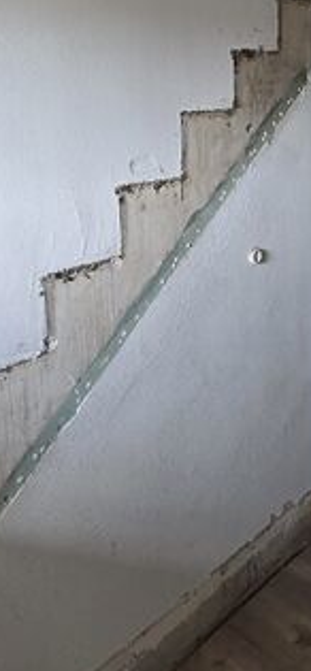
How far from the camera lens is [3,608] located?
164 centimetres

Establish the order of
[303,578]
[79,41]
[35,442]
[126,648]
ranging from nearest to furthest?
[79,41], [35,442], [126,648], [303,578]

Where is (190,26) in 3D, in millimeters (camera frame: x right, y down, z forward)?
(88, -818, 1534)

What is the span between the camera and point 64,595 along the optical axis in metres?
1.76

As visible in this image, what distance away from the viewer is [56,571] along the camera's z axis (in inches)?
67.6

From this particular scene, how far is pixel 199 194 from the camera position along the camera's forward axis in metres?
1.72

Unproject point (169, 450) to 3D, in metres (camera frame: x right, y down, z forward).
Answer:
(0.04, 0.29, 1.90)

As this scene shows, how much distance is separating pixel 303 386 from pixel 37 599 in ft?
3.66

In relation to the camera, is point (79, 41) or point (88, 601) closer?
point (79, 41)

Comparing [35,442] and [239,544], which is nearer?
[35,442]

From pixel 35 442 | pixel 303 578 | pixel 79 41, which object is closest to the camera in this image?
pixel 79 41

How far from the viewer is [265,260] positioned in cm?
202

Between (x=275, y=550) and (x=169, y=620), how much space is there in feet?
1.70

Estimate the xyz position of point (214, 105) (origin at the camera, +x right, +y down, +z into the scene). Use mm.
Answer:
(163, -649, 1682)

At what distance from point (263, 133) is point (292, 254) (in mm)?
460

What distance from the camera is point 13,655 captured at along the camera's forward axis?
169 centimetres

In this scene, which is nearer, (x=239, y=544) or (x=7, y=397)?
(x=7, y=397)

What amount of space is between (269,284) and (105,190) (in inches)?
30.9

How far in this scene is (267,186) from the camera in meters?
1.95

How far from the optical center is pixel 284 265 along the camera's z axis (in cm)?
211

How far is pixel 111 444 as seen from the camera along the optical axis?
5.69ft

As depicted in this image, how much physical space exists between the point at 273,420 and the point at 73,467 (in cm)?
83

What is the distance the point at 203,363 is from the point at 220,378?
0.33 ft
